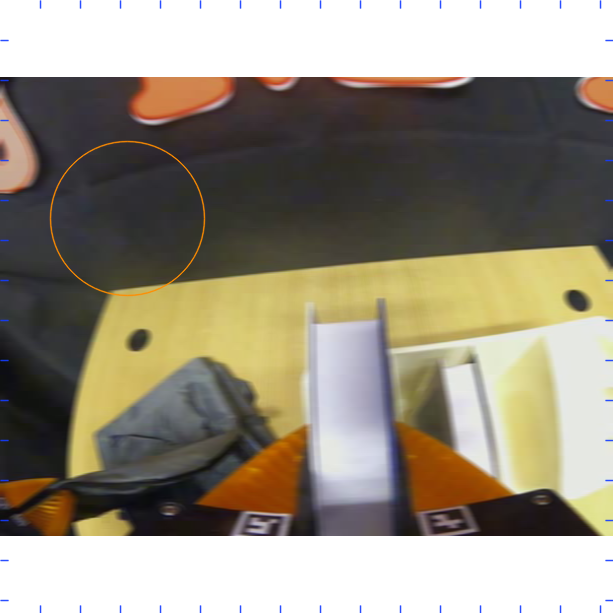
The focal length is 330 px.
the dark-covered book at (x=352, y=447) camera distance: 0.124 metres
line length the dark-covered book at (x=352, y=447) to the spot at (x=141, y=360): 0.537 metres
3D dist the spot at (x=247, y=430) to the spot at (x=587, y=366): 0.419 metres
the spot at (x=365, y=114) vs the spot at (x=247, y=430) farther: The spot at (x=247, y=430)
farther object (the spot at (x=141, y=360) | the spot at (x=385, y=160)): The spot at (x=141, y=360)
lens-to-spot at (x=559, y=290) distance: 0.453 metres
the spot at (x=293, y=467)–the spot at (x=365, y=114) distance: 0.356 metres
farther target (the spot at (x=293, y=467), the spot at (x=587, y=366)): The spot at (x=587, y=366)
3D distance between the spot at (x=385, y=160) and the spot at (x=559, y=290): 0.410 metres
